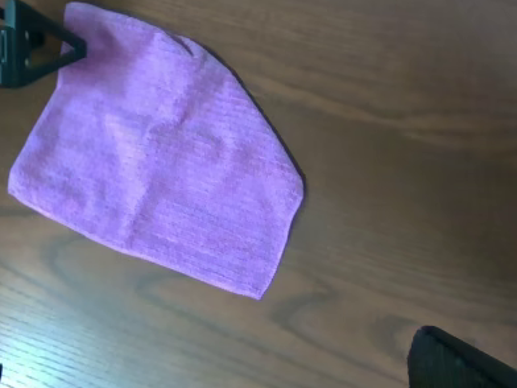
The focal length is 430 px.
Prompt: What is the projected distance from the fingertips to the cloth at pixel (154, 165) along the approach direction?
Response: 34.0cm

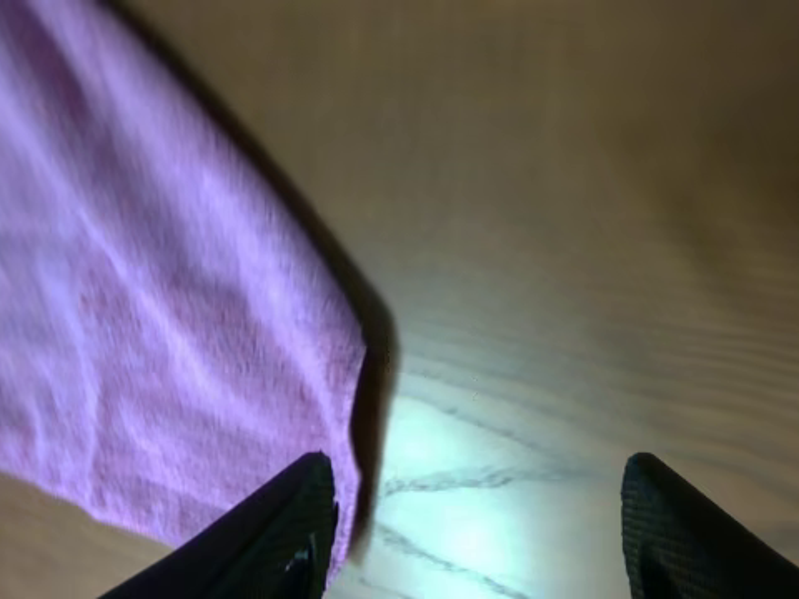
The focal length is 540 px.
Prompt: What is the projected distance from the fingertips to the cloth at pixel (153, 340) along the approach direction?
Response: 16.0cm

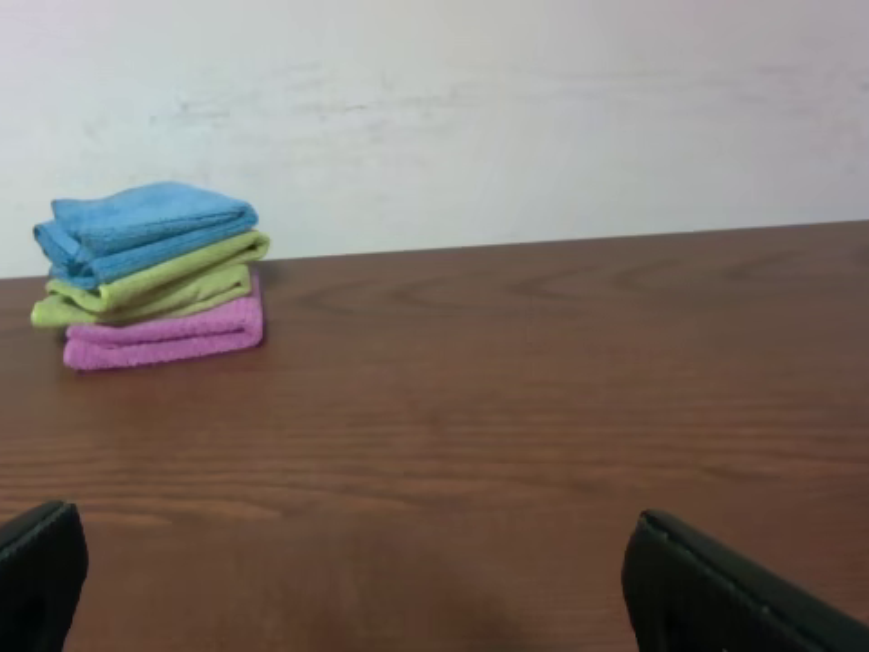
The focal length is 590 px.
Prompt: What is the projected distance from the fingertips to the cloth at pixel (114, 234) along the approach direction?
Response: 34.4cm

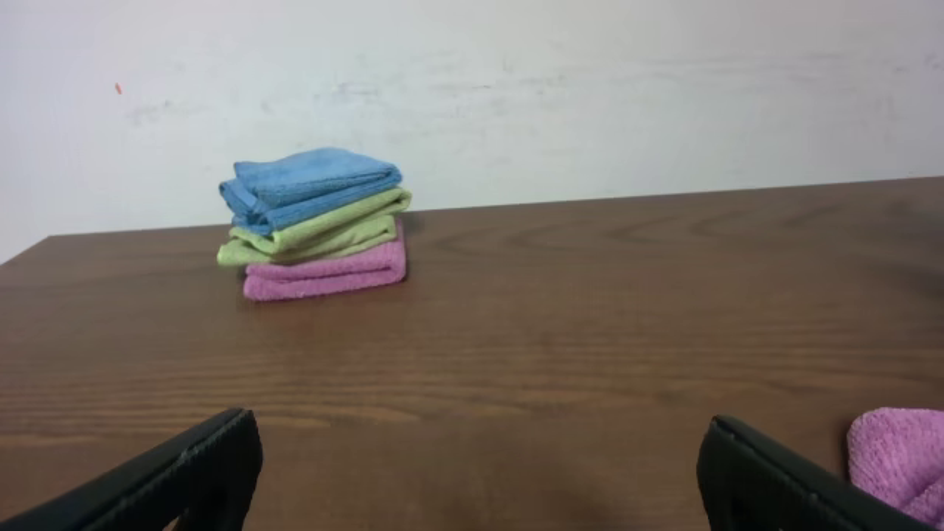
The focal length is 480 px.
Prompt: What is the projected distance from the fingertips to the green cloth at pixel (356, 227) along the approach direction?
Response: 38.0cm

